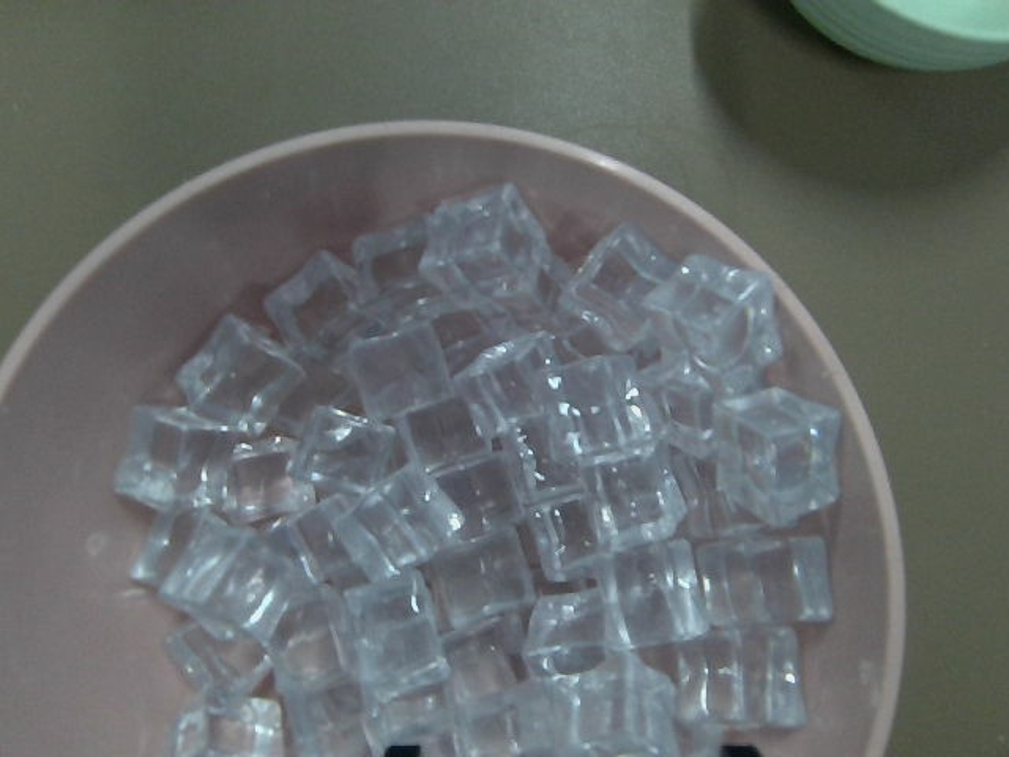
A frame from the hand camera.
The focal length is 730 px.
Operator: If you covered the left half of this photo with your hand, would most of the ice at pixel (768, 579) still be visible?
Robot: yes
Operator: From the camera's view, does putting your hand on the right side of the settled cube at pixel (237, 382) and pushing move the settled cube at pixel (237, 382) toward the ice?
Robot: no
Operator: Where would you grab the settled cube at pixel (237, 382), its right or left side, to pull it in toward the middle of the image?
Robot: right
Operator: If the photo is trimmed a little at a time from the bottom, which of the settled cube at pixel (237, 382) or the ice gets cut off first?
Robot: the ice
